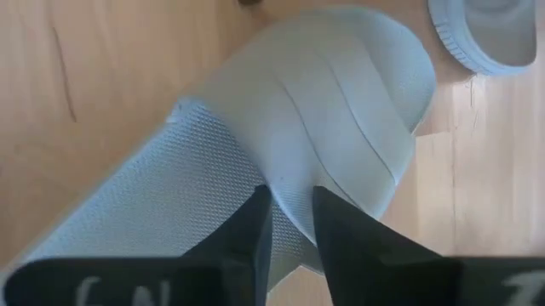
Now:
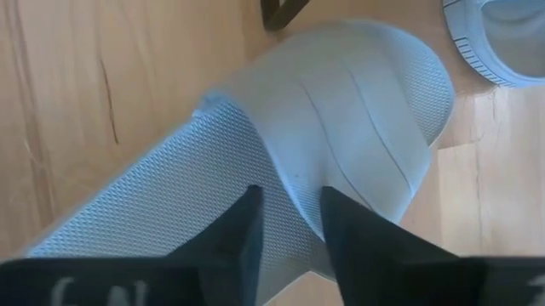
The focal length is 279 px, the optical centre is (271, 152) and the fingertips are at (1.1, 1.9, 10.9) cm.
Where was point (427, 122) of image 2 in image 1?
[408, 113]
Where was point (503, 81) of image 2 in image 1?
[481, 69]
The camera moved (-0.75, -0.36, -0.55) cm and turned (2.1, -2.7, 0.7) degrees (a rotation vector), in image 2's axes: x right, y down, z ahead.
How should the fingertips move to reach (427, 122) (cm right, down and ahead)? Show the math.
Match in image 1: (408, 113)
Lens distortion: small
Corrected for the turn = (408, 113) rotated by (-2.1, 2.7, -0.7) degrees = (424, 121)
Disparity in x = 424 - 427 = -3 px, too small to triangulate
Depth: about 14.6 cm
Right of the camera = (x - centre x) * depth / focal length = (427 - 271) * 14.6 / 279 = 8.2 cm
Down from the camera = (y - centre y) * depth / focal length = (122 - 152) * 14.6 / 279 = -1.6 cm
From the fingertips = (right, down, depth) - fingertips = (8.2, -1.6, 14.6) - (1.1, 1.9, 10.9) = (7.1, -3.5, 3.7) cm
Is that point where the fingertips would close? no
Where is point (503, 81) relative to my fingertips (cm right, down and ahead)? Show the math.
Match in image 1: (481, 69)
Lens distortion: small
Corrected for the turn = (481, 69) rotated by (-2.1, 2.7, -0.7) degrees = (499, 74)
Disparity in y = 74 - 81 = -7 px, too small to triangulate
Depth: about 20.5 cm
Right of the camera: about 17.3 cm
Down from the camera: about -5.3 cm
From the fingertips = (right, down, depth) - fingertips = (17.3, -5.3, 20.5) - (1.1, 1.9, 10.9) = (16.2, -7.2, 9.6) cm
Is that point where the fingertips would close? no
